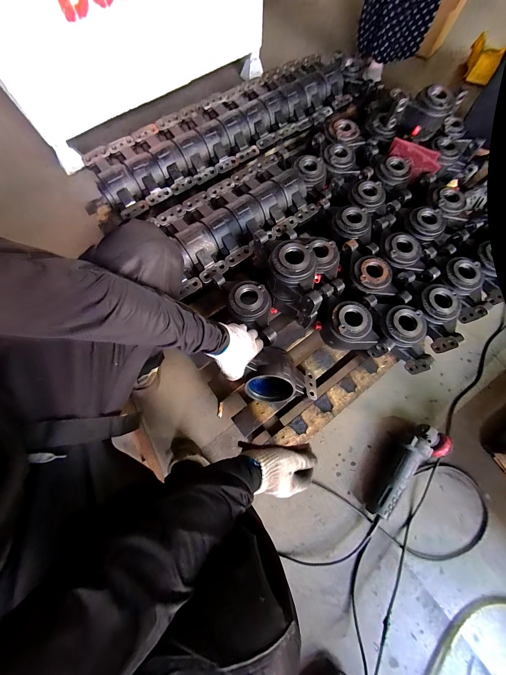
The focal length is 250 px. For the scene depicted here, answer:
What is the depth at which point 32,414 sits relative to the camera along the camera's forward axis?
0.326 meters

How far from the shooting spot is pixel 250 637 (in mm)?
241

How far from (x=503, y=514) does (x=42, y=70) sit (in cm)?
182.5

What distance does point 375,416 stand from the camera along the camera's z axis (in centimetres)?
71.0

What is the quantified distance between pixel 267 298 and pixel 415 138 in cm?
73.3

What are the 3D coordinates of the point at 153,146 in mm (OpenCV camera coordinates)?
(-306, -585, 772)

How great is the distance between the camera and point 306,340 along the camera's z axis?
78.2 cm

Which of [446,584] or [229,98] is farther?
[229,98]

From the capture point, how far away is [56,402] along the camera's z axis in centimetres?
33.2

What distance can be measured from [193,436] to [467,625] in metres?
0.745

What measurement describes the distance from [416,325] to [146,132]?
95.6 cm

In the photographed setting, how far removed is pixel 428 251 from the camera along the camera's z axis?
2.216ft

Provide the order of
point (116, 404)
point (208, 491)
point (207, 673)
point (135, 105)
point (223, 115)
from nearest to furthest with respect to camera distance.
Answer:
point (207, 673) < point (208, 491) < point (116, 404) < point (223, 115) < point (135, 105)

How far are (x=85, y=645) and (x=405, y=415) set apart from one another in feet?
2.498

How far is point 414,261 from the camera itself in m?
0.667

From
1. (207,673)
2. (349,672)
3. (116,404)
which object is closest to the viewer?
(207,673)

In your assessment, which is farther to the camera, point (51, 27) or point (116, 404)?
point (51, 27)

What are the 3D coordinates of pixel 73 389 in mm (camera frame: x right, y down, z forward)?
(-241, 70, 338)

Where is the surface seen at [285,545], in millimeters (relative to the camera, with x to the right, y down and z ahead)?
(77, 497, 601)

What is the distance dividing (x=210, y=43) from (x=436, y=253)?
119.7 centimetres

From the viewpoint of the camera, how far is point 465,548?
58.9 cm

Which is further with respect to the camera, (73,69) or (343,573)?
(73,69)

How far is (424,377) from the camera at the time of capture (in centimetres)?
74.5
